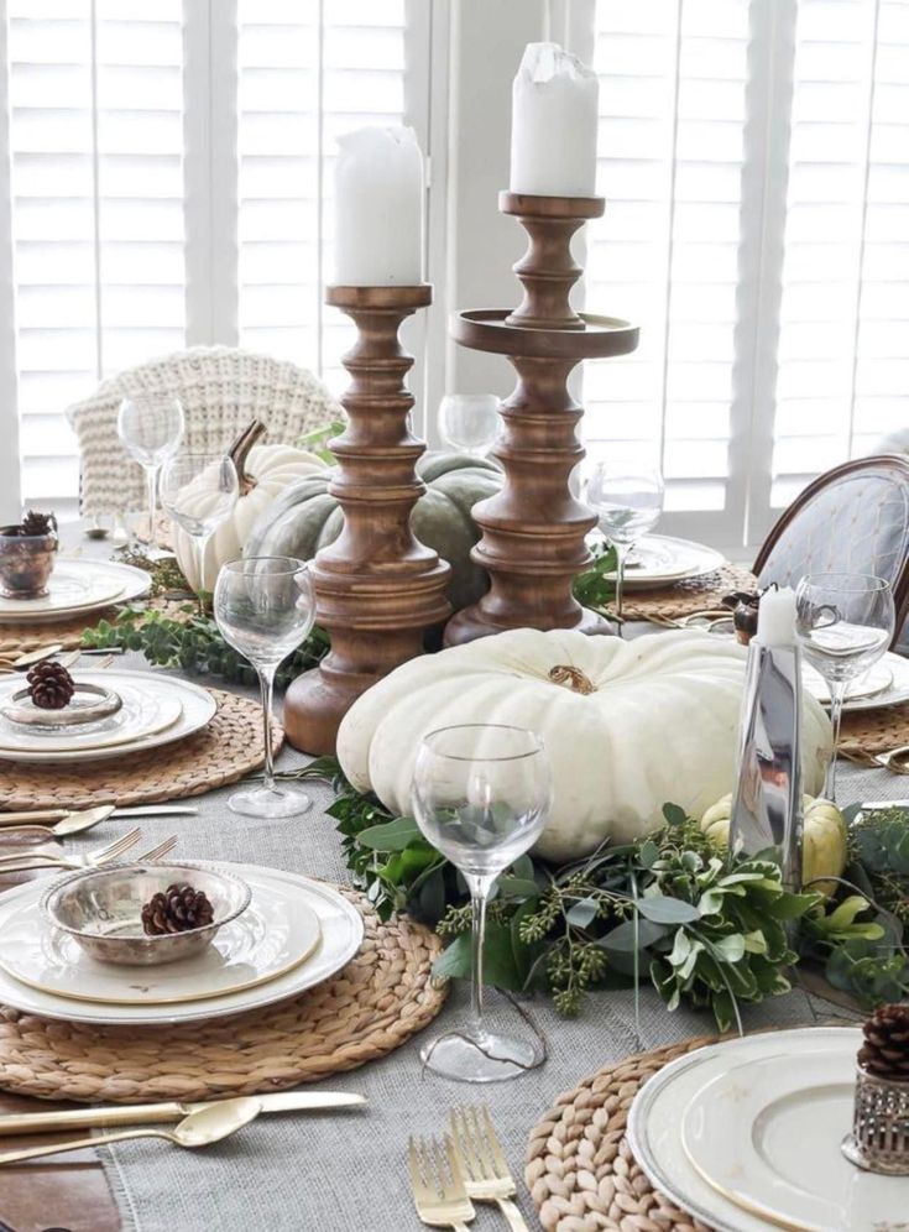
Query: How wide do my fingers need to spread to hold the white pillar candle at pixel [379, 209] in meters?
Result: 0.07 meters
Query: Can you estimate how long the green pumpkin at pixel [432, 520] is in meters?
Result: 0.23 meters
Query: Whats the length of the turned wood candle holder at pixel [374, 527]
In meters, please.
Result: 0.39 meters
